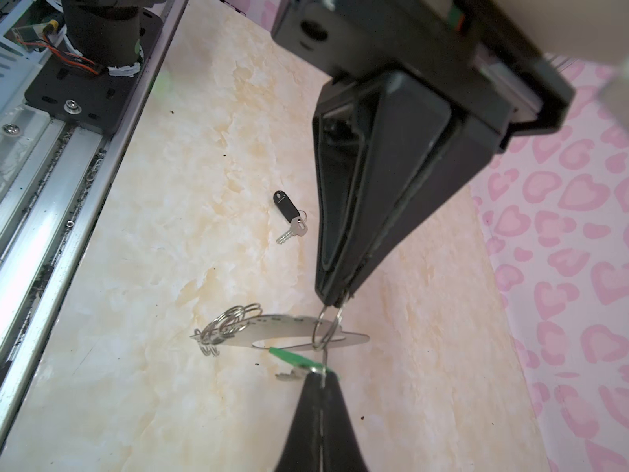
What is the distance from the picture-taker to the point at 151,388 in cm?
22.5

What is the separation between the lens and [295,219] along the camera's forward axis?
0.361 meters

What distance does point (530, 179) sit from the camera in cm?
60.4

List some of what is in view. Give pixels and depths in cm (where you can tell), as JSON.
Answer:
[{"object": "wire ring", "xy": [326, 327]}, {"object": "cream marbled tabletop", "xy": [188, 183], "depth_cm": 31.0}]

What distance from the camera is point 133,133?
0.983ft

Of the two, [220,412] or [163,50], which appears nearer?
[220,412]

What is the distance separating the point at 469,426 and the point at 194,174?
1.662 ft

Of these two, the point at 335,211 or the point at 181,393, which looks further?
the point at 181,393

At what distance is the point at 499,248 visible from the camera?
626 mm

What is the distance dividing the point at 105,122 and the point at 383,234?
32.3 cm

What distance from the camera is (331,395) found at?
0.079m

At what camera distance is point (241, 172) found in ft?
1.151

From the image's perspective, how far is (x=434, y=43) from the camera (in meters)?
0.068

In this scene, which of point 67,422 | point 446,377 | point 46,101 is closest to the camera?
point 67,422

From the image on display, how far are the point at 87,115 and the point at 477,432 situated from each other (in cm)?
62.5

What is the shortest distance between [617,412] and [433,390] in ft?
1.073

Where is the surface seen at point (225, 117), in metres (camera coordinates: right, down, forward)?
(-0.125, -0.155, 0.372)

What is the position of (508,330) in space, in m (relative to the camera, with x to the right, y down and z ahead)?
(0.398, 0.183, 0.535)
